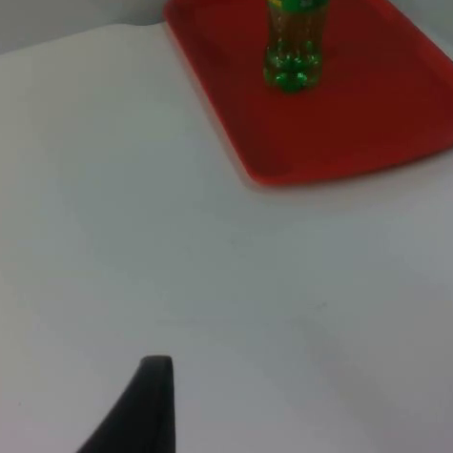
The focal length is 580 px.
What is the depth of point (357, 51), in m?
0.665
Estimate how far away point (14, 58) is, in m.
0.706
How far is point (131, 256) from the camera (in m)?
0.503
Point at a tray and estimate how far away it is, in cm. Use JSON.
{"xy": [391, 104], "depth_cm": 60.2}
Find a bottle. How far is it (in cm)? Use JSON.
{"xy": [294, 54], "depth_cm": 59.4}
